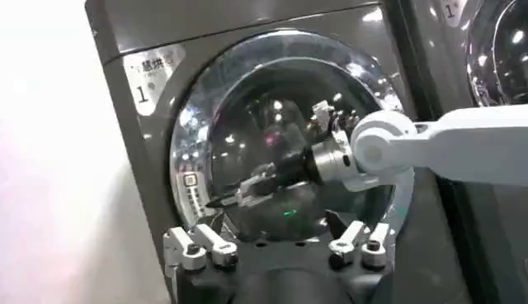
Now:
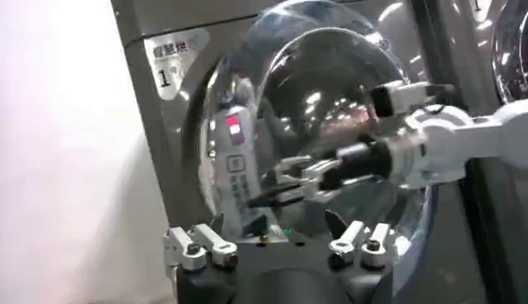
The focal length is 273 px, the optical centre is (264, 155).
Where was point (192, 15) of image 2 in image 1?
[168, 32]
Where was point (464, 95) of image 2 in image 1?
[440, 100]
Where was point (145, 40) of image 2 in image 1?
[124, 58]
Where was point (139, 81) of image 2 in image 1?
[118, 97]
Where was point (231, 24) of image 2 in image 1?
[207, 39]
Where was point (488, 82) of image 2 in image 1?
[463, 85]
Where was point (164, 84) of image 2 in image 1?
[142, 100]
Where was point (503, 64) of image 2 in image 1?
[481, 66]
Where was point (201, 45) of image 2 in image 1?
[177, 61]
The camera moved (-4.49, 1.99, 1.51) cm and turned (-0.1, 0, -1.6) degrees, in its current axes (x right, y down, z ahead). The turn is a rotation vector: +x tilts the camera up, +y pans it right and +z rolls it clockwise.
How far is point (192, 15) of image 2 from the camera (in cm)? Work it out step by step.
In image 1: (168, 32)
Lens distortion: small
With the camera's turn undone = (168, 32) rotated by (0.1, 0, 1.6) degrees = (171, 29)
Shift in x = 171 - 192 = -21 px
Pixels from centre = 171 - 264 = -93 px
Depth = (focal length * move right - pixels from centre * move ahead) / shift = (273 * (-4.49) - (-93) * 1.51) / (-21) = (-1225.77 - (-140.43)) / (-21) = -1085.34 / (-21) = 51.7 cm
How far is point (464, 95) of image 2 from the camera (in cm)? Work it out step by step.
In image 1: (440, 100)
Lens distortion: small
With the camera's turn undone = (440, 100) rotated by (0.1, 0, 1.6) degrees = (442, 104)
Shift in x = 442 - 464 = -22 px
Pixels from centre = 442 - 264 = 178 px
Depth = (focal length * move right - pixels from centre * move ahead) / shift = (273 * (-4.49) - 178 * 1.51) / (-22) = (-1225.77 - 268.78) / (-22) = -1494.55 / (-22) = 67.9 cm
